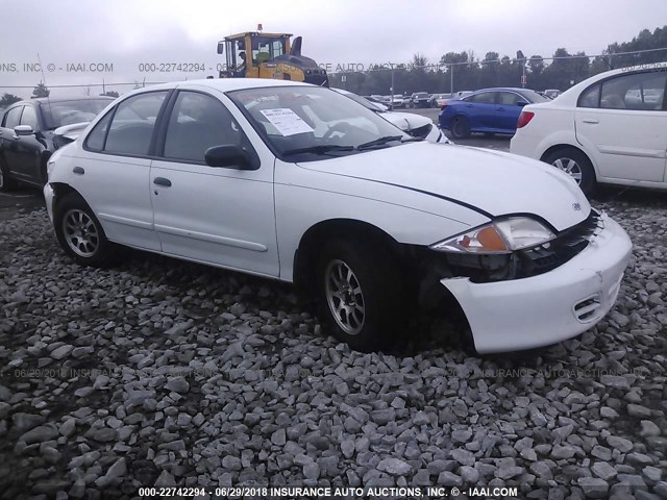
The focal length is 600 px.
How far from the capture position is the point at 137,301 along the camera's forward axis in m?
4.46

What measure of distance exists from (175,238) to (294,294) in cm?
94

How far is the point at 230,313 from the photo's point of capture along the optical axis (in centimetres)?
413

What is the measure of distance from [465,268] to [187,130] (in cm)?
235

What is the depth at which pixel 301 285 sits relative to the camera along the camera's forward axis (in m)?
3.72

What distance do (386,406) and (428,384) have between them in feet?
0.98

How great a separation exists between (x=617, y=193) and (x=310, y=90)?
15.4 feet

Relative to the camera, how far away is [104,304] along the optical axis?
4441 millimetres

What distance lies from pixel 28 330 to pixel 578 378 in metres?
3.45

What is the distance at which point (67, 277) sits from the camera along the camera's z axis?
510cm

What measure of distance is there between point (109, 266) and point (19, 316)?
3.36 ft

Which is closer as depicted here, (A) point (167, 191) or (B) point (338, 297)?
(B) point (338, 297)

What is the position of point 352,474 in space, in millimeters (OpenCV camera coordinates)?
(79, 918, 2467)

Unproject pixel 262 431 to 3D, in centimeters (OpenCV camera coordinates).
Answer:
(-33, 84, 279)

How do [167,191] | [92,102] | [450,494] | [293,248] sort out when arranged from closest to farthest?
1. [450,494]
2. [293,248]
3. [167,191]
4. [92,102]

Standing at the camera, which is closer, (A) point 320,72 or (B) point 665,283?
(B) point 665,283

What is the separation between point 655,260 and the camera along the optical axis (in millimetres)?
4762

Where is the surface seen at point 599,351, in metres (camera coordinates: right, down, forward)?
(1.48, 0.56, 3.36)

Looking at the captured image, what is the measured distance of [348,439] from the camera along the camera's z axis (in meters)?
2.71

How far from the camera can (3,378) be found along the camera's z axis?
342 cm

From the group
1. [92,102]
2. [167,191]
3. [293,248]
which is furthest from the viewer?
[92,102]

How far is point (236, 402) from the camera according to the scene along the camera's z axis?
10.0ft

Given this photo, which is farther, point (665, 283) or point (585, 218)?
point (665, 283)
